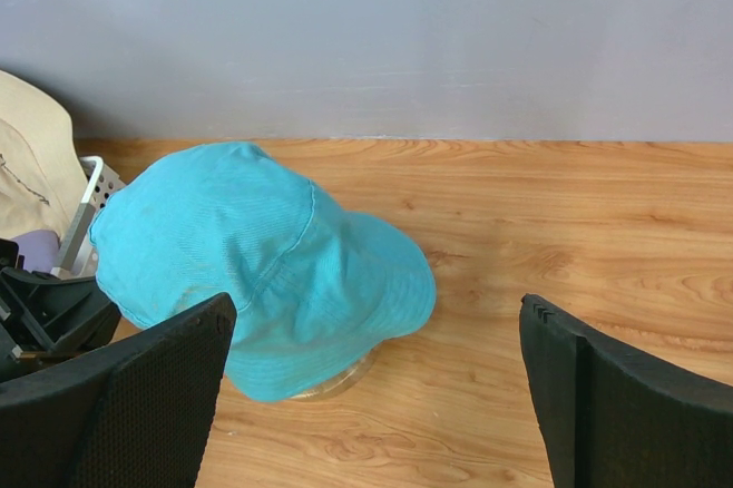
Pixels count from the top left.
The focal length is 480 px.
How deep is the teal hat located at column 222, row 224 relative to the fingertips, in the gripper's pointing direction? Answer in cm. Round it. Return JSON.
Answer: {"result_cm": 11}
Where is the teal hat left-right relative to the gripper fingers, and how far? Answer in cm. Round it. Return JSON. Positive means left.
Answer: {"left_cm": 10}
